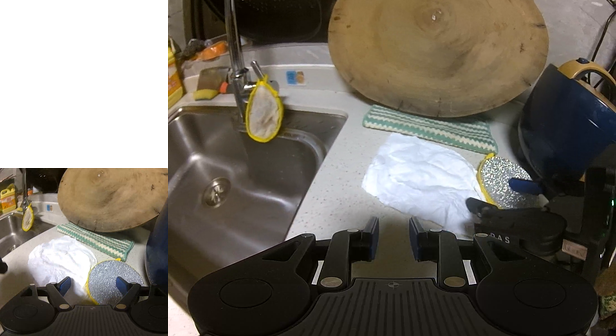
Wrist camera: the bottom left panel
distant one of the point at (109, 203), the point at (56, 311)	The point at (109, 203)
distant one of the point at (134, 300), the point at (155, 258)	The point at (155, 258)
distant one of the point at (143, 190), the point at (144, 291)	The point at (143, 190)
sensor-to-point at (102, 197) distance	22.8 cm
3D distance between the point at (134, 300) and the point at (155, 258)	9.4 cm
